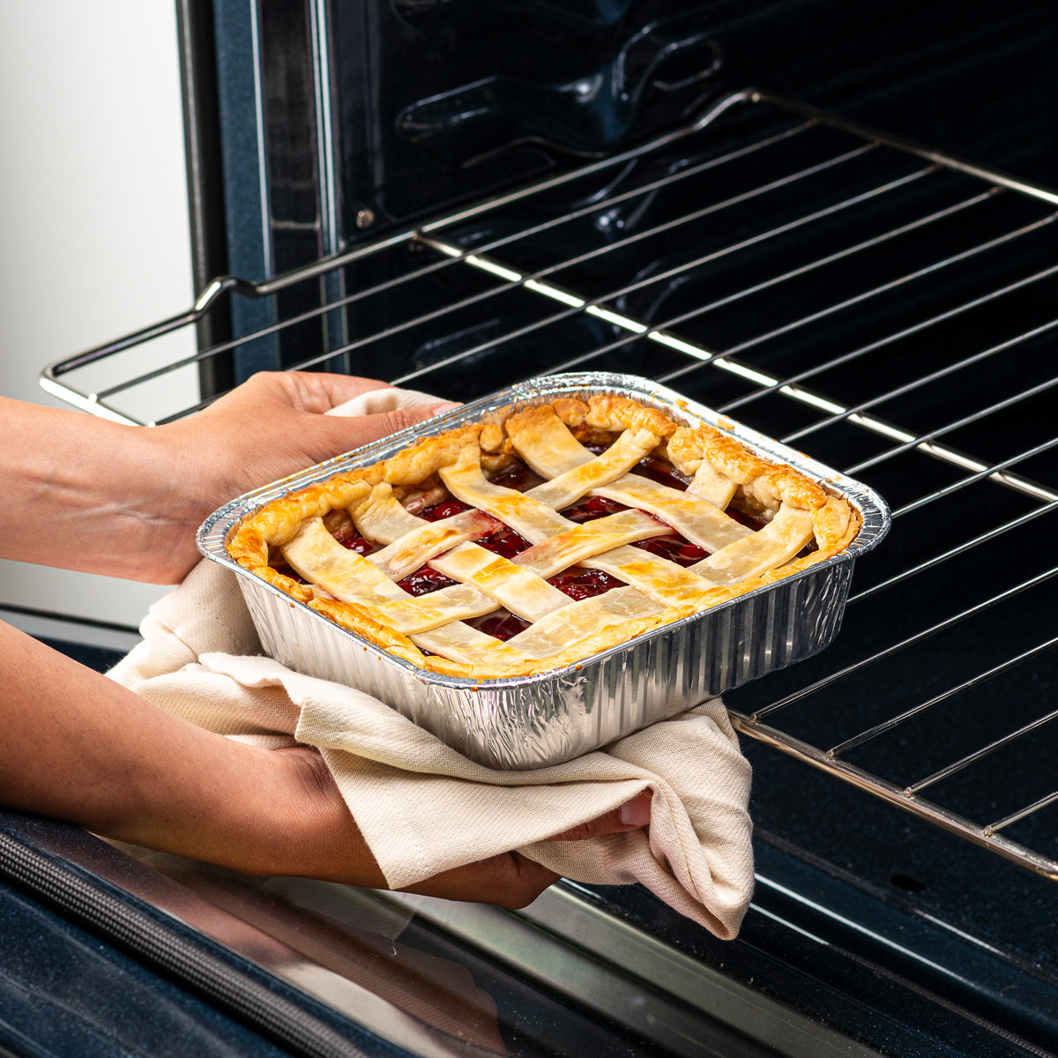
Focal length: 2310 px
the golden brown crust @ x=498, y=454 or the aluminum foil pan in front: The aluminum foil pan
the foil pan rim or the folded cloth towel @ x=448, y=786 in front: The folded cloth towel
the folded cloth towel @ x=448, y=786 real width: 9.1 inches
